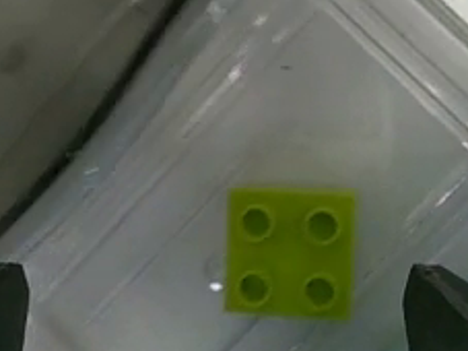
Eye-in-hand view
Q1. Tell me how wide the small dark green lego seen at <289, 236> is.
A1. 30 mm

